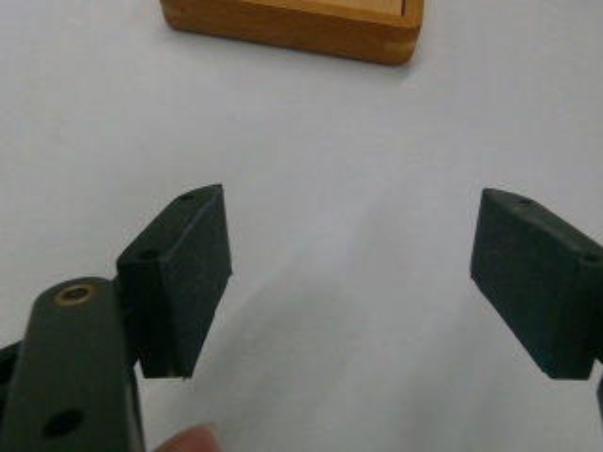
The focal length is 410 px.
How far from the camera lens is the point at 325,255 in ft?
0.46

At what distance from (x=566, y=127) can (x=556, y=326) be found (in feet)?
0.47

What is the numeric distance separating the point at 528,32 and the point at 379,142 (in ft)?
0.40

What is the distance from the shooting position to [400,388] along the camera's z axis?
0.390ft

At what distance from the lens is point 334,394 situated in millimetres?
118

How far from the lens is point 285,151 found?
0.16 meters

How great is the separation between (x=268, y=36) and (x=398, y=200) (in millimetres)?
101

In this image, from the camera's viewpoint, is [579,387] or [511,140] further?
[511,140]

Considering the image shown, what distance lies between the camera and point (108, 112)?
17.1 cm

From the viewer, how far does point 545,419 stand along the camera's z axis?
115mm

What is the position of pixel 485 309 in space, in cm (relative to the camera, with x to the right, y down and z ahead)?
(6.1, 2.8, 13.2)

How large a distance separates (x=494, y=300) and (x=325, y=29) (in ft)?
0.46

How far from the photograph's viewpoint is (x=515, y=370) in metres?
0.12

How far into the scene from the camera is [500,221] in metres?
0.09

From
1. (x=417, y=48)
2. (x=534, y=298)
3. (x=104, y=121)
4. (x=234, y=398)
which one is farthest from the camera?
(x=417, y=48)

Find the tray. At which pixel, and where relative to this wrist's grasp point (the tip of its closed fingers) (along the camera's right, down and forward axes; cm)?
[302, 29], offset (-1.0, -8.4, 7.6)

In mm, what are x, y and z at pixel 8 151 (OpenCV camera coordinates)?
(-110, -28, 159)

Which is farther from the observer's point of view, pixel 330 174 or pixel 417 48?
pixel 417 48
